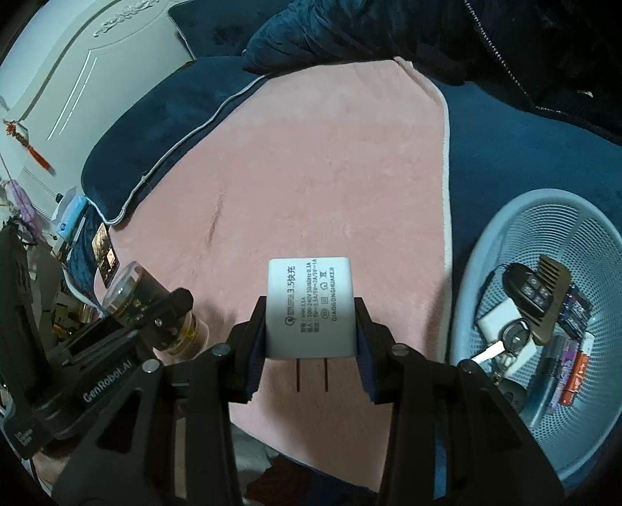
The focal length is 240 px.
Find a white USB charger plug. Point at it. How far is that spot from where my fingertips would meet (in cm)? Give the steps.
Where the fingertips would meet: pixel (309, 314), depth ~ 12.9 cm
White USB charger plug: pixel (310, 307), depth ~ 10.4 cm
Forward = object depth - fingertip depth = 10.4 - 12.9 = -2.5 cm
Right of the fingertips ~ 0.0 cm
Down from the fingertips ~ -1.0 cm
Total distance = sqrt(forward**2 + right**2 + down**2) = sqrt((-2.5)**2 + 0.0**2 + (-1.0)**2) = 2.7 cm
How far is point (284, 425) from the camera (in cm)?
18.3
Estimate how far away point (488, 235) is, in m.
0.135
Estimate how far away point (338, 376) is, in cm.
18.9
